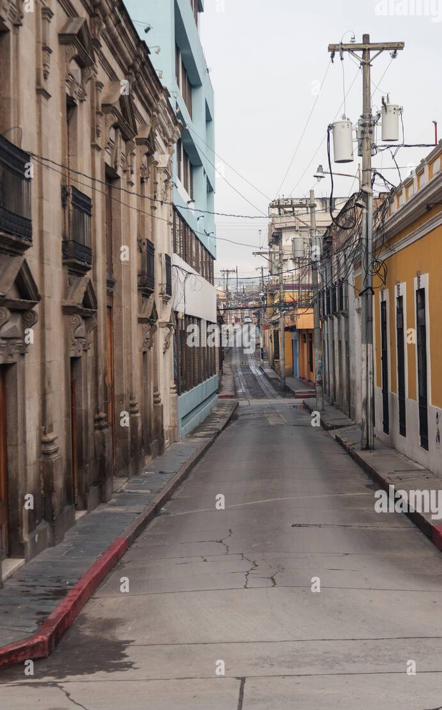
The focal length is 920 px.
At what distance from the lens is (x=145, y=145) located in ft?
71.1

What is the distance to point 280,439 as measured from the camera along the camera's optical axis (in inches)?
1126

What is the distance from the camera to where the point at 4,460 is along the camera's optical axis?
1077 centimetres

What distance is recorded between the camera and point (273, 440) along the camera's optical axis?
28423 mm

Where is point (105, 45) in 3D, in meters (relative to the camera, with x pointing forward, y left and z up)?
(16.98, 2.12, 5.67)

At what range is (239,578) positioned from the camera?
412 inches

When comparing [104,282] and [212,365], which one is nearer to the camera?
[104,282]

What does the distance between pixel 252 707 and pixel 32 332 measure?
6508 mm

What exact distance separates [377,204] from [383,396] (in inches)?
268

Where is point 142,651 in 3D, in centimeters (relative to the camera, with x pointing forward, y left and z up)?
(813, 69, -262)

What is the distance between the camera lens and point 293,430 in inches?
1267

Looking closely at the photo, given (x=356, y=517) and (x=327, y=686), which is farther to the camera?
(x=356, y=517)

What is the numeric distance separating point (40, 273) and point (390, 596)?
20.1ft

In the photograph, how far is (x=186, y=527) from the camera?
14234mm

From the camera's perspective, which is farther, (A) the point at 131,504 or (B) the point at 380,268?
(B) the point at 380,268

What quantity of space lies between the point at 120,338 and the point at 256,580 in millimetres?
9449

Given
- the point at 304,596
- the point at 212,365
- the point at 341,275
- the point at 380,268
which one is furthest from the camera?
the point at 212,365

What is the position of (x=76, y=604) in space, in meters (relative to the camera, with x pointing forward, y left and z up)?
(9.44, 1.49, -2.56)

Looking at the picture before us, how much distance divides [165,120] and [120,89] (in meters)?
8.25

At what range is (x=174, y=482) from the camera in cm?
1872

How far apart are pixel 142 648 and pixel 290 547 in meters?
4.18

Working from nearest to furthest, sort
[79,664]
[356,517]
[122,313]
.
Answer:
1. [79,664]
2. [356,517]
3. [122,313]

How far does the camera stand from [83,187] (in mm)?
15153
